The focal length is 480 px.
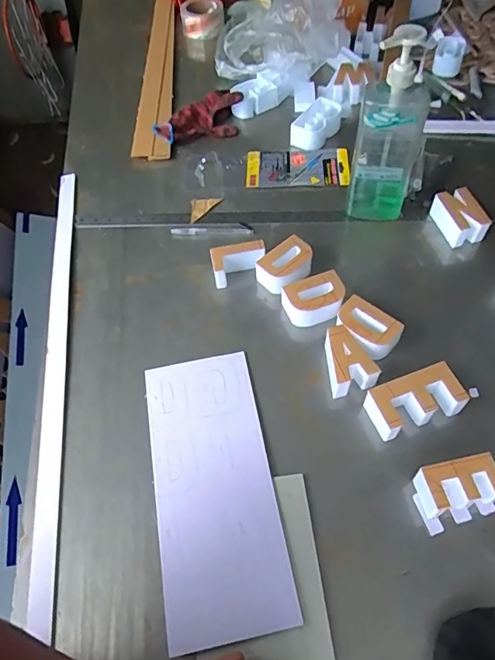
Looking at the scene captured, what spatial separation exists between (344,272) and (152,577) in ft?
1.845

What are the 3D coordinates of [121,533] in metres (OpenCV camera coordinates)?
(-0.147, 0.238, 0.565)

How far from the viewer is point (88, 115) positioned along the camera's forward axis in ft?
3.310

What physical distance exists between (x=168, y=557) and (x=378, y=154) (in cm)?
63.1

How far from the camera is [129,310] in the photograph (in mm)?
723

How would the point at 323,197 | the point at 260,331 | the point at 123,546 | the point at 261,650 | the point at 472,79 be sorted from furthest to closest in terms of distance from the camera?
the point at 472,79 > the point at 323,197 > the point at 260,331 > the point at 123,546 > the point at 261,650

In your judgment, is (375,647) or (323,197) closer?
(375,647)

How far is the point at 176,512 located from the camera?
56.8 cm

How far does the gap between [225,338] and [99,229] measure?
0.319m

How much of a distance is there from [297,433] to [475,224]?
0.434 metres

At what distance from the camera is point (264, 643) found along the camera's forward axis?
49.3 cm

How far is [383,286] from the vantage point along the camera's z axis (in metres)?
0.811

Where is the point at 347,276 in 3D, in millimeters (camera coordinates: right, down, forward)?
(177, -94, 852)

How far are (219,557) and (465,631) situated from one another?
25.8 centimetres

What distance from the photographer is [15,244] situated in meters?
1.689

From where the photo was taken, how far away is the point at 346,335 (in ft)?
2.111

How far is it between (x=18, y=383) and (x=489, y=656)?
138.0 cm

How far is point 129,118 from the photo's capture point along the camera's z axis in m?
0.964

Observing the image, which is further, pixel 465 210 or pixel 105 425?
pixel 465 210

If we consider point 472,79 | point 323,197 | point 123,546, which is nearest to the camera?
point 123,546

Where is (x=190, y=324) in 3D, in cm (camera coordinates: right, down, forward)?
(-8.4, -0.9, 70.9)

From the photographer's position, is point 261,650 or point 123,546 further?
point 123,546

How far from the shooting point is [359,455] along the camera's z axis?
0.602 m
